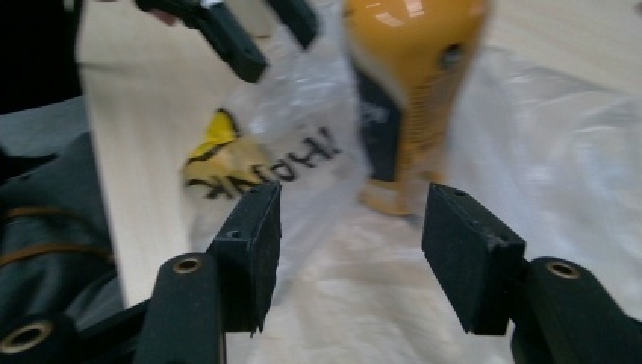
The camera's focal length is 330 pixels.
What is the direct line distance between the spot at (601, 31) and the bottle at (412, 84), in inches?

12 inches

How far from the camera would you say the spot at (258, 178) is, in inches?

9 inches

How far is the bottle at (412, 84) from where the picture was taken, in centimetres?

13 centimetres

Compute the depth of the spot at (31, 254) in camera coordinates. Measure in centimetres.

29 centimetres

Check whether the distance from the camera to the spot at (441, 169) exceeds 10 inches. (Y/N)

N

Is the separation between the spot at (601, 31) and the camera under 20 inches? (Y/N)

Y

